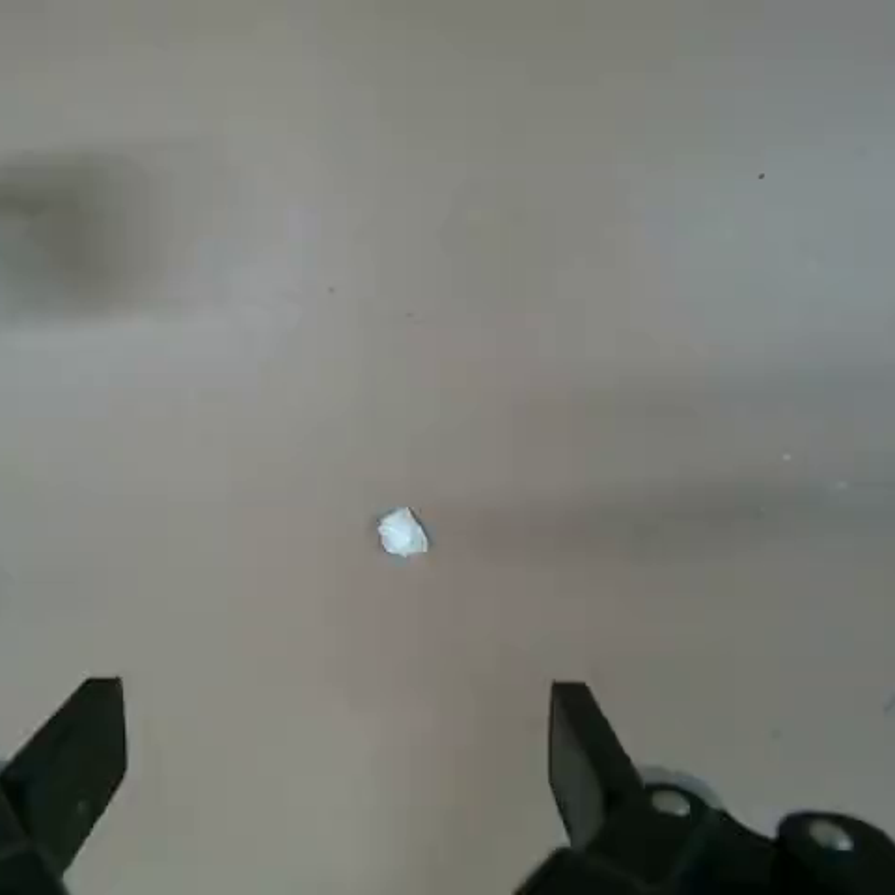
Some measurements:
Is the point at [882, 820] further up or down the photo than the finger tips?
down
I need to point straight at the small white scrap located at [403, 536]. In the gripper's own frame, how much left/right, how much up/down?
right by 1.9 centimeters, then down by 5.2 centimeters
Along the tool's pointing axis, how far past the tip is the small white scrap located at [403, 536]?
36.4 centimeters
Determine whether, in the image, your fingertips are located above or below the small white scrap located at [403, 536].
below
